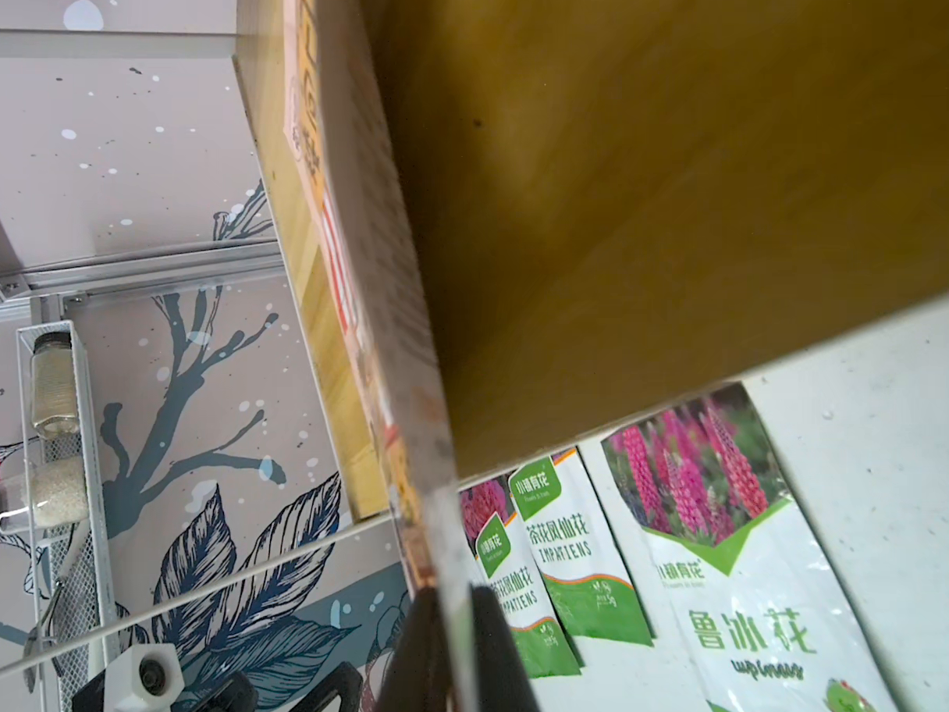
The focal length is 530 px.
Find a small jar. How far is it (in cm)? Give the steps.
Position in the image: (54, 384)
Edges: (50, 332), (56, 437)
Apparent size = √((56 − 50)² + (437 − 332)²) = 105 px
True size ≈ 11.5 cm
Distance from the camera = focal length × true size ÷ apparent size = 530 × 11.5 ÷ 105 = 58.0 cm
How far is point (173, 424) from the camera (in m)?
0.695
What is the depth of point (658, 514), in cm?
27.0
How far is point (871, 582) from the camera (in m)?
0.192
